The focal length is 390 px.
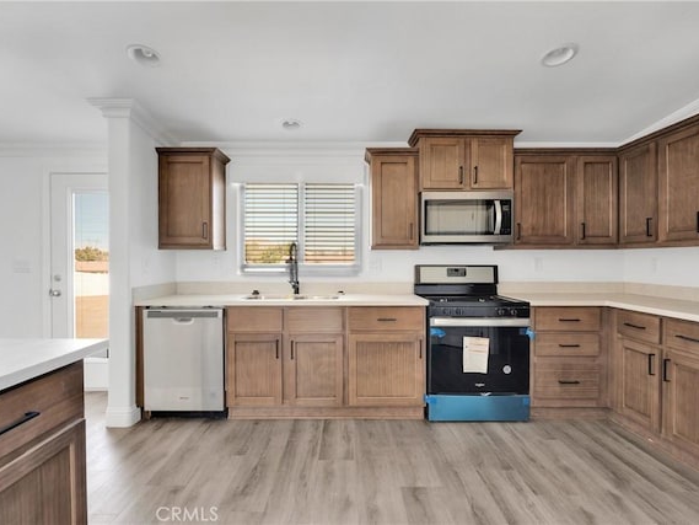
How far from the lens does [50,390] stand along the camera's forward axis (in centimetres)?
110

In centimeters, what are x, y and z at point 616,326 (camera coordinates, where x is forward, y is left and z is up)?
(296, -199, -48)

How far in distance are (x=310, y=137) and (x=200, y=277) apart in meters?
1.66

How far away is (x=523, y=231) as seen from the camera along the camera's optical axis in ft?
11.2

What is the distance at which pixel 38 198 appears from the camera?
3792 mm

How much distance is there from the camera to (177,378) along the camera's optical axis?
3001 mm

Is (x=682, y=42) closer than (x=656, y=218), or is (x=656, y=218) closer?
(x=682, y=42)

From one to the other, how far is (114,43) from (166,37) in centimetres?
30

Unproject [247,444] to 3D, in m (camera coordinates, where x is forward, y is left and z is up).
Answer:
(2.63, 0.68, -1.21)

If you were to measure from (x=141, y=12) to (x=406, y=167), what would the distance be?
7.10 ft

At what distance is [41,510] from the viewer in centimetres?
106

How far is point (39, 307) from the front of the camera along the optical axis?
149 inches

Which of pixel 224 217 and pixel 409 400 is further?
pixel 224 217

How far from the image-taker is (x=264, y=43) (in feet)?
6.70

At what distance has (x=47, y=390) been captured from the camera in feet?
3.57

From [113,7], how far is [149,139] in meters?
1.55

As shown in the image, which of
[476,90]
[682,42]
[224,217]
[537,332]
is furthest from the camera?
[224,217]

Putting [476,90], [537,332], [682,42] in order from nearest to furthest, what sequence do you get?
[682,42]
[476,90]
[537,332]

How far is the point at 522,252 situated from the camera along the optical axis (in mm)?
3705

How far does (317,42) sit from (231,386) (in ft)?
7.98

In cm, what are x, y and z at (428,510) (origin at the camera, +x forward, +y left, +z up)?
(193, -38, -121)

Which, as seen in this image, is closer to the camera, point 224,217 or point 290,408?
point 290,408

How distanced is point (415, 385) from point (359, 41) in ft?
7.75
